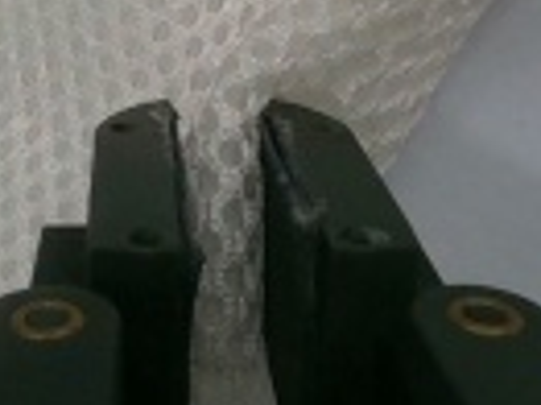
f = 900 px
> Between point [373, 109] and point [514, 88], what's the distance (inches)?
about 1.0 inches
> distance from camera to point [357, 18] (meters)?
about 0.100 meters
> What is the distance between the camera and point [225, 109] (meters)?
about 0.100 meters
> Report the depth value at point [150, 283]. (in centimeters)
about 7.5 centimeters
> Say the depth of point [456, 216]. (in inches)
about 4.5 inches
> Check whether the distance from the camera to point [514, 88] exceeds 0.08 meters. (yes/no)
yes
